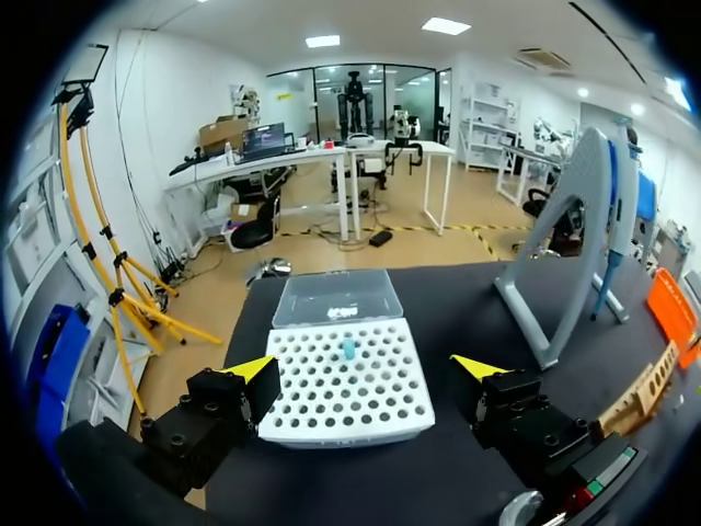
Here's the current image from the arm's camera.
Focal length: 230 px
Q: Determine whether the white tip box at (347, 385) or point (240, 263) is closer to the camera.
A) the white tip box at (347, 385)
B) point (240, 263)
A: A
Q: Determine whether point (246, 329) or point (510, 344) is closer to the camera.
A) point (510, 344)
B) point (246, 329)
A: A
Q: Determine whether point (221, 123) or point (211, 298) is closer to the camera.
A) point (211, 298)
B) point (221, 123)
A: A
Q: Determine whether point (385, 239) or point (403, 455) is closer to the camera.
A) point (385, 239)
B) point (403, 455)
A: B
